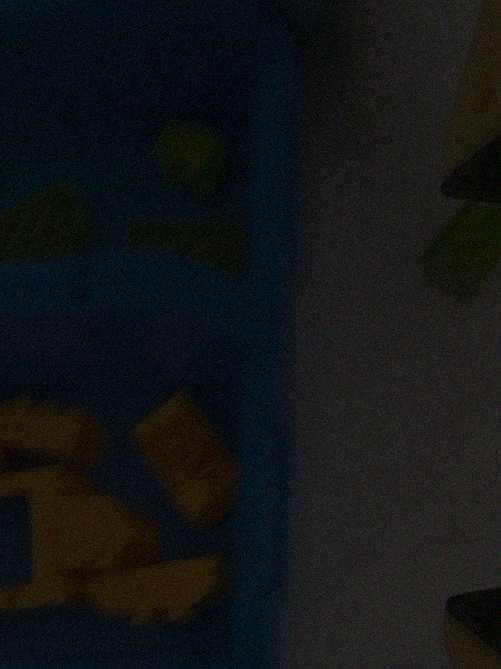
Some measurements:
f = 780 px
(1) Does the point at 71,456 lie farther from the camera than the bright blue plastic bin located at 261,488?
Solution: Yes
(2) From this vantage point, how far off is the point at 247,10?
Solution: 36.9 cm
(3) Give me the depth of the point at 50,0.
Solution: 35.8 cm
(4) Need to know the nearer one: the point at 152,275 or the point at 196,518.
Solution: The point at 152,275
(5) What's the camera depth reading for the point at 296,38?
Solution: 39.1 cm
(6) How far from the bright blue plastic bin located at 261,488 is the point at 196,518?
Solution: 5.2 cm
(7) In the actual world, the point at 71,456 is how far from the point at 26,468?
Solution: 4.3 cm
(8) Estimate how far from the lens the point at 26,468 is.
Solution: 39.2 cm
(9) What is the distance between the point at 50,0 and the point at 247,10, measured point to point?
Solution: 9.0 cm
